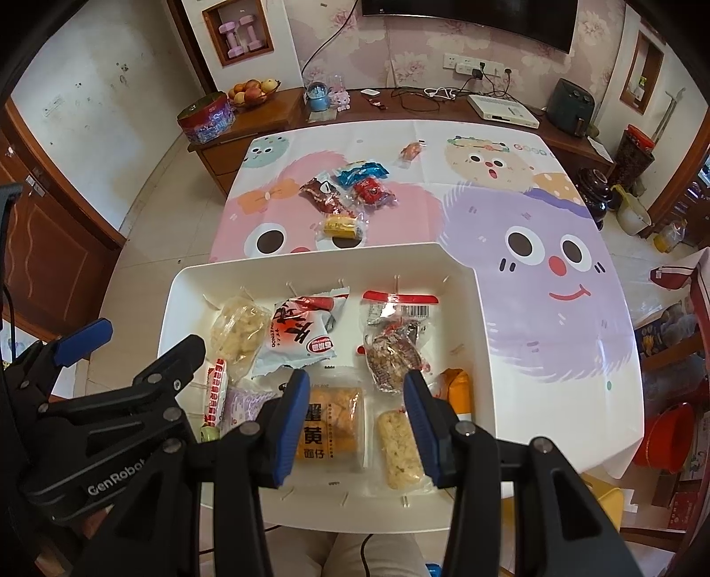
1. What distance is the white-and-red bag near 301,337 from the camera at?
The white-and-red bag near 301,337 sits about 23.9 centimeters away.
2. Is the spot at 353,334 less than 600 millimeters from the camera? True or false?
True.
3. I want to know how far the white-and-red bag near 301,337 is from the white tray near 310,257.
Approximately 7.4 centimeters.
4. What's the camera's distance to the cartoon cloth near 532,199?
Around 35.3 centimeters.
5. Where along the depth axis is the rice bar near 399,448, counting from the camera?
Maybe 22.3 centimeters.
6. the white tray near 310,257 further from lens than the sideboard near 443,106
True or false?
False.
